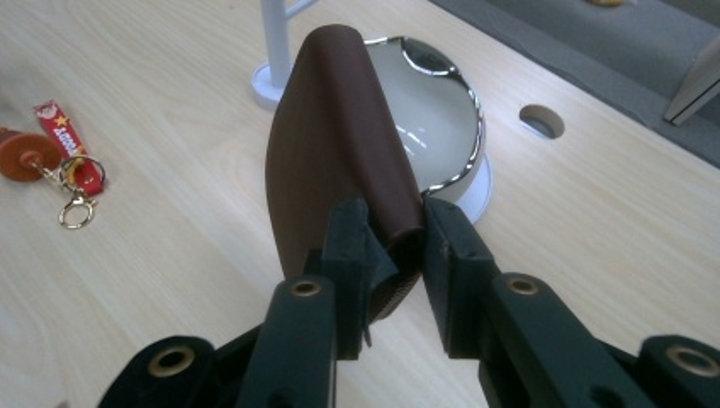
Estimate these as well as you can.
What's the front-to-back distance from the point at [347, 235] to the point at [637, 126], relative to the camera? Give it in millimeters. 321 mm.
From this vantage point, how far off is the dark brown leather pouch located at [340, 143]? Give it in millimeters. 115 mm.
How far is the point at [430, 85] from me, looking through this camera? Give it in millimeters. 239 mm.
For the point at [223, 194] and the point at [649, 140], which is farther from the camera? The point at [649, 140].
